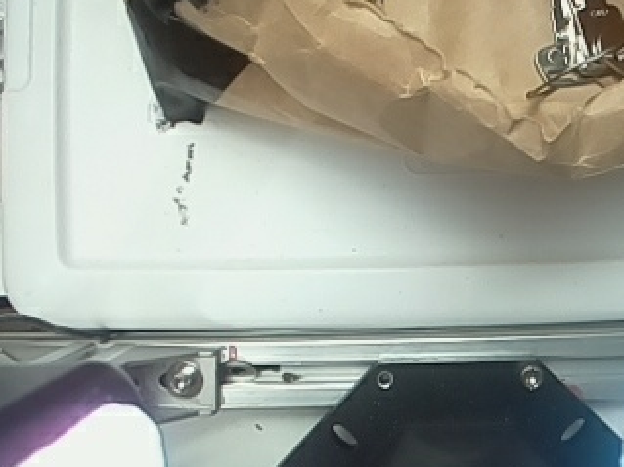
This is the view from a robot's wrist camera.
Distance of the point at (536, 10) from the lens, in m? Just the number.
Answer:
0.276
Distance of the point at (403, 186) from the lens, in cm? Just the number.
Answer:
28.1
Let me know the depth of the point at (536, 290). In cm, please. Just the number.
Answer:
27.5
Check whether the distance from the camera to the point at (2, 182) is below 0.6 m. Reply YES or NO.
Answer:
YES
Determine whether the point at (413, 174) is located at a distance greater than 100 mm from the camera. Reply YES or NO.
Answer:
YES
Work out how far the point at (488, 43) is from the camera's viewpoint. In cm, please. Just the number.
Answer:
27.9
